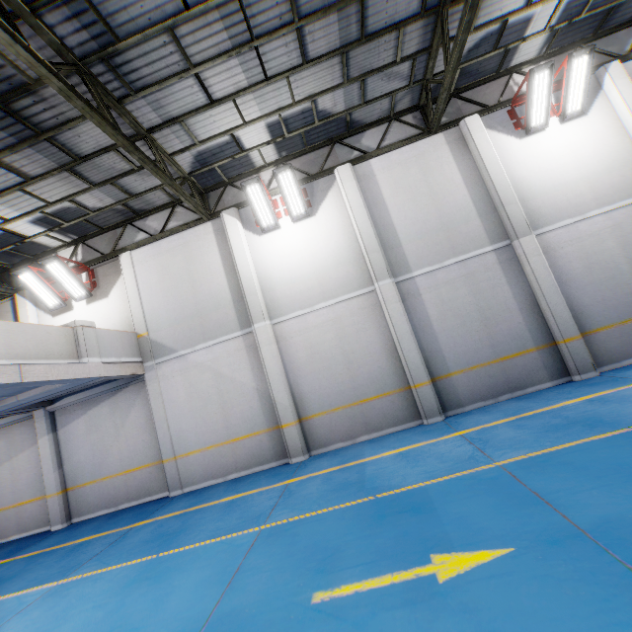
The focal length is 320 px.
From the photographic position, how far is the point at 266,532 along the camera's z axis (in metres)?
5.14

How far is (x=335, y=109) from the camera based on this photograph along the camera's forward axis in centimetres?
912

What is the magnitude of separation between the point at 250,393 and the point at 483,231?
834cm

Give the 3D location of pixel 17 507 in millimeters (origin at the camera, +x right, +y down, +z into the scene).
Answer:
(-9852, 6302, 10422)

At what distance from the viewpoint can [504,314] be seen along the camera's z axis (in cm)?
877

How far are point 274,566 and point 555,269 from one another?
31.7 ft

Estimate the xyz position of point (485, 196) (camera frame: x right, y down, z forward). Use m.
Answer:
(4.96, -3.52, 9.26)

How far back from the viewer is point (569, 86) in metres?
8.66

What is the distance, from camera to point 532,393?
27.2ft

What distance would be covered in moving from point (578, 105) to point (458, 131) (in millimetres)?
3134

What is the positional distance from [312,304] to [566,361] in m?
6.98

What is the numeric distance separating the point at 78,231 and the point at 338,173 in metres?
9.03

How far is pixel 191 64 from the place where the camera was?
6.68 m

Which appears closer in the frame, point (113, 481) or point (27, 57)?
point (27, 57)

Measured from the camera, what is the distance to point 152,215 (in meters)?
10.9

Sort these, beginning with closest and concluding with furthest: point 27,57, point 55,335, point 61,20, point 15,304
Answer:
point 27,57 → point 61,20 → point 55,335 → point 15,304

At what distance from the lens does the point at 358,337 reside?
927 centimetres

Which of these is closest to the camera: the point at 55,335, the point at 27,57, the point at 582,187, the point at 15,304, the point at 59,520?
the point at 27,57

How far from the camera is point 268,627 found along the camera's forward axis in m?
3.09

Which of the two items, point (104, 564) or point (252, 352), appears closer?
point (104, 564)

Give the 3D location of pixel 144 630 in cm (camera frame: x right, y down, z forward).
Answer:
(-198, 363, 364)

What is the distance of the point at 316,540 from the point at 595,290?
9.36 metres

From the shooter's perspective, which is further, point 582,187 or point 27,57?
point 582,187
